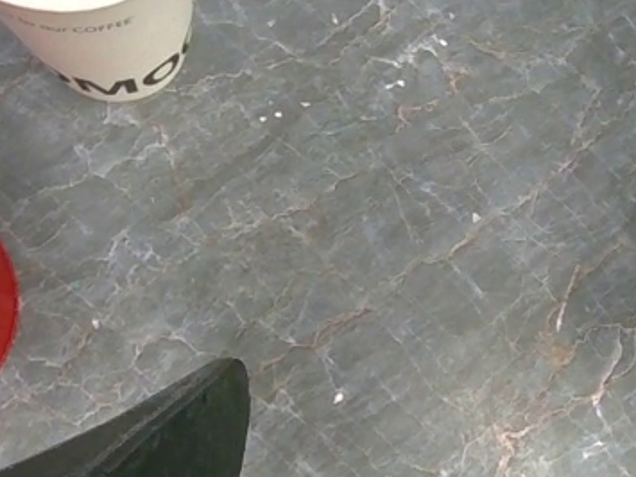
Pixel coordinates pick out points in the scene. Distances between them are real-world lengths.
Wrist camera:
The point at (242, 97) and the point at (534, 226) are 15.0 cm apart.
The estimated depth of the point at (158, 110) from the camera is 36.7 cm.
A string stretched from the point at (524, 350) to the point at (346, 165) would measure 12.1 cm.
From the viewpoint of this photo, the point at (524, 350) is 35.5 cm away.
